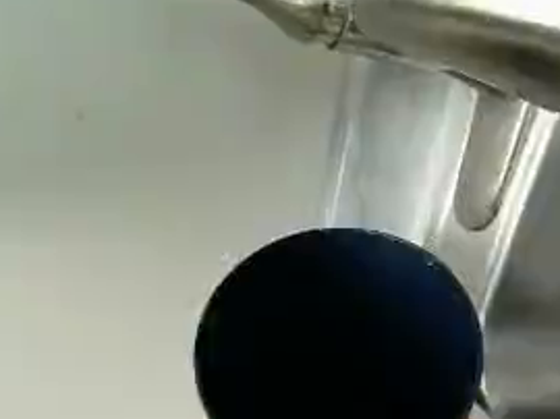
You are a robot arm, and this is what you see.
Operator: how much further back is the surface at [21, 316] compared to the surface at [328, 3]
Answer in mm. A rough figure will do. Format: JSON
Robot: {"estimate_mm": 109}
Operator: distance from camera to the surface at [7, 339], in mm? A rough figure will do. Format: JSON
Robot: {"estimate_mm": 437}
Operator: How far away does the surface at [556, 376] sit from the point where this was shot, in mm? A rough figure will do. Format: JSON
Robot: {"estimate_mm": 400}
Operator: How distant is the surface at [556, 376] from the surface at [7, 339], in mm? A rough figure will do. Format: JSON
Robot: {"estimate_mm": 482}
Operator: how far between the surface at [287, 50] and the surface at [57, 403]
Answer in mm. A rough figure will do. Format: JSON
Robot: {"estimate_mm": 378}
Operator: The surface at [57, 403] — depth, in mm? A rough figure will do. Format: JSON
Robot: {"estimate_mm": 466}
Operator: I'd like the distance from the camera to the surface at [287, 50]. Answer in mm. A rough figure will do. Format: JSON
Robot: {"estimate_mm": 454}
